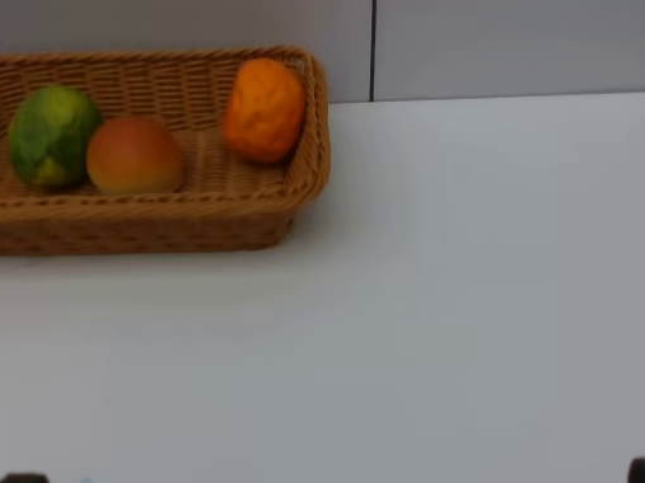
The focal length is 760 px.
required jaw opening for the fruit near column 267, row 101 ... 54 millimetres
